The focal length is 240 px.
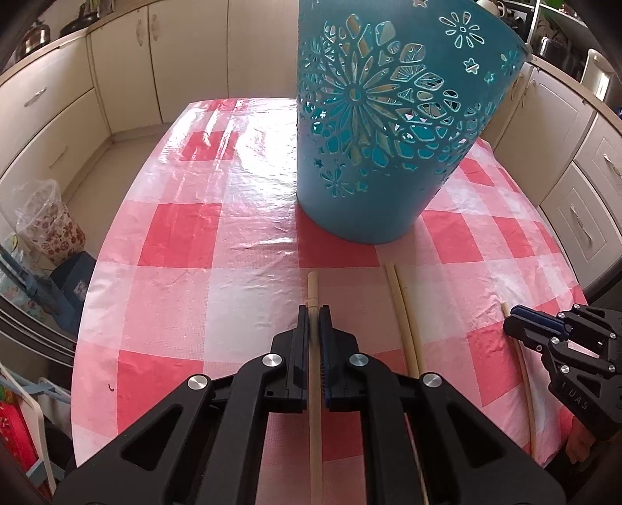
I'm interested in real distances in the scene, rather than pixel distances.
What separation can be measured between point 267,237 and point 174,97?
115.8 centimetres

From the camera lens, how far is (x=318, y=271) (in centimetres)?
14.8

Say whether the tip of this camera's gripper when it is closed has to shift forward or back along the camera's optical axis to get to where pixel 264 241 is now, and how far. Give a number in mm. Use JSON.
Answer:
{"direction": "forward", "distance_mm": 25}

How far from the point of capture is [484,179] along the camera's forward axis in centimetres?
25.5

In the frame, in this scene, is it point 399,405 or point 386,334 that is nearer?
point 399,405

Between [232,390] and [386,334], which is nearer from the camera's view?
[232,390]

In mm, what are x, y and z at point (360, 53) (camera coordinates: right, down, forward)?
(20, -77, 67)

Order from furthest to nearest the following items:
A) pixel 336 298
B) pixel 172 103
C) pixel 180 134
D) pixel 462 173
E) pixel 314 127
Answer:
pixel 172 103 → pixel 462 173 → pixel 180 134 → pixel 336 298 → pixel 314 127

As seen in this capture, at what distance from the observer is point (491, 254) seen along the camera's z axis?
0.179 metres

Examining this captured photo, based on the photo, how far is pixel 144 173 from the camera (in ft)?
0.560

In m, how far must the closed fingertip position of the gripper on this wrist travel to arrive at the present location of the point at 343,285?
0.029

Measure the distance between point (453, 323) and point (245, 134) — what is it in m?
0.258

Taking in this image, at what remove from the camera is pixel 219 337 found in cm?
11.6

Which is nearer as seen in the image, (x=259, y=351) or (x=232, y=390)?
(x=232, y=390)

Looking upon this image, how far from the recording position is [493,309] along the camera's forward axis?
0.145 meters

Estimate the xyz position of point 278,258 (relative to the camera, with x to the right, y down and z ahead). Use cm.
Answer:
(-1.9, 0.4, 14.9)

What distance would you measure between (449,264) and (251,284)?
0.148 metres

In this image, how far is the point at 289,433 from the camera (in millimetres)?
92

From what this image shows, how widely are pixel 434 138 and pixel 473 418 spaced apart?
108mm

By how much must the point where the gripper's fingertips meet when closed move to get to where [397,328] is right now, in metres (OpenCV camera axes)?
(0.053, 0.011, 0.002)

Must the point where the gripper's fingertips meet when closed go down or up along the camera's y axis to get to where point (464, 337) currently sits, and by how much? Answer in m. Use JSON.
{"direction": "down", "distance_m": 0.023}

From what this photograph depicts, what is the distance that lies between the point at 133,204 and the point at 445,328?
9.80 inches

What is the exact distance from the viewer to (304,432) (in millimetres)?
93

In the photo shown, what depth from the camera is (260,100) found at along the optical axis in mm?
286

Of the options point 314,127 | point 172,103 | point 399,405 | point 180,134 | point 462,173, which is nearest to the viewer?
point 399,405

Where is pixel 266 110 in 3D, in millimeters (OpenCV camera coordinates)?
(-56, -183, 266)

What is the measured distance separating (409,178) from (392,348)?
0.309ft
